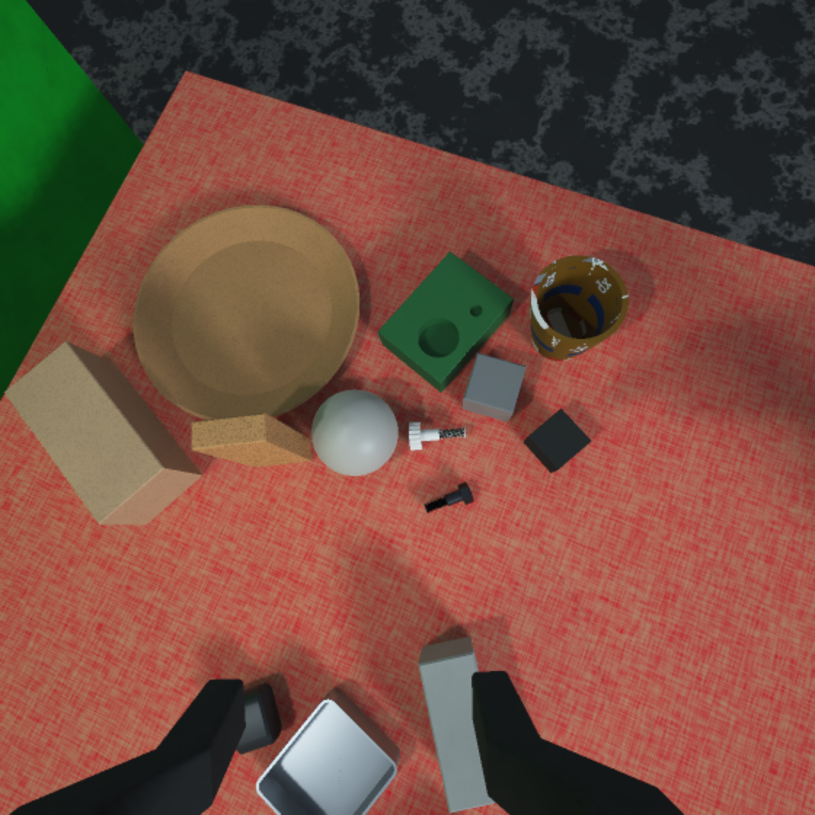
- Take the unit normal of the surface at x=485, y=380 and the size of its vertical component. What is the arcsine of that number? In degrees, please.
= 90
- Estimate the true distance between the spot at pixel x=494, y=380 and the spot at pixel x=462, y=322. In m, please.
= 0.05
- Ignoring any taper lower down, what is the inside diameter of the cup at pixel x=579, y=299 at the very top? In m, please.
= 0.05
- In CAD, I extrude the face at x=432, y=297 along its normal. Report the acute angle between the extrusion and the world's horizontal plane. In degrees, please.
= 90
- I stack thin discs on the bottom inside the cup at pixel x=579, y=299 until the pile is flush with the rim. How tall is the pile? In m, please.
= 0.06
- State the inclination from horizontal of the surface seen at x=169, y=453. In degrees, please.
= 90
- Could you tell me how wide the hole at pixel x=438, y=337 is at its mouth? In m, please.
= 0.03
